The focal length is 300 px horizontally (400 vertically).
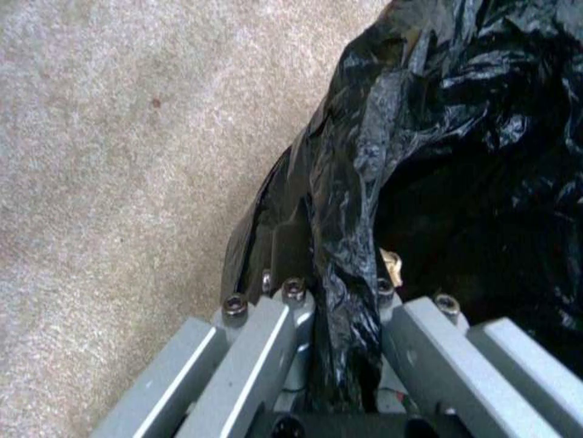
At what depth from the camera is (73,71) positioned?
28.6 centimetres

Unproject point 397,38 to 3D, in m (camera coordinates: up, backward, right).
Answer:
(0.050, -0.110, 0.040)

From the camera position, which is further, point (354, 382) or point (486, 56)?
point (486, 56)

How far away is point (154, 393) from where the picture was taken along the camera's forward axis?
6.5cm

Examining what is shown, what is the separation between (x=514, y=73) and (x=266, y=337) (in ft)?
0.540

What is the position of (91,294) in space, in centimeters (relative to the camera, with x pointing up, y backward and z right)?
(-5.2, -26.7, -18.0)

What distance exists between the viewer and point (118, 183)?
289 millimetres

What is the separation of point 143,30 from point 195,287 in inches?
8.44

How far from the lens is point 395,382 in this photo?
89 millimetres

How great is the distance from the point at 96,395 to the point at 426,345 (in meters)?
0.290

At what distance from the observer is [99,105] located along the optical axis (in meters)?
0.291

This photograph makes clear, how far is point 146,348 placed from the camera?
0.917 feet

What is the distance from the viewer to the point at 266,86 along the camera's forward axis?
1.223ft

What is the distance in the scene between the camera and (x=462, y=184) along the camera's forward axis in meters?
0.200

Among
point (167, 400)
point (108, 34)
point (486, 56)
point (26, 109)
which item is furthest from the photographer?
point (108, 34)

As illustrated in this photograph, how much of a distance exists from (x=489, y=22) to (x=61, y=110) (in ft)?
1.110

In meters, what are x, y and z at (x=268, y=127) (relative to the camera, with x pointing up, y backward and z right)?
(0.083, -0.366, -0.027)

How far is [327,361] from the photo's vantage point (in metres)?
0.087

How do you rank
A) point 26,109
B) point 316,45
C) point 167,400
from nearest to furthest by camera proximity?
1. point 167,400
2. point 26,109
3. point 316,45

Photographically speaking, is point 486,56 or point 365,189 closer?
point 365,189

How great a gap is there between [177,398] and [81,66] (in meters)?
0.318
